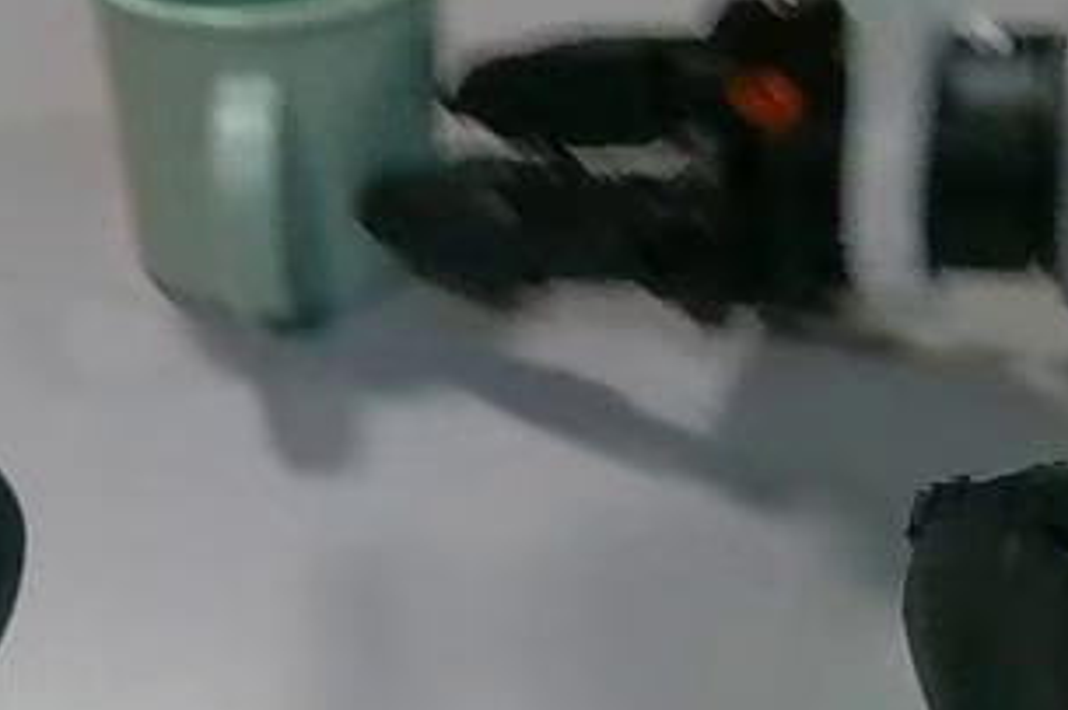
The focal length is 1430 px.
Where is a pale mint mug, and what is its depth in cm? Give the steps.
Position in the image: (260, 183)
Edges: (113, 97), (432, 97)
Span in the image = 432 - 113 = 319 px
Physical span: about 7.1 cm
Depth = focal length * physical span / span in the image = 1430 * 7.1 / 319 = 31.8 cm
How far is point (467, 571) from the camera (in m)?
0.28
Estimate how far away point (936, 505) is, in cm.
9.8
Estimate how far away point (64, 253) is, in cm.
36.0
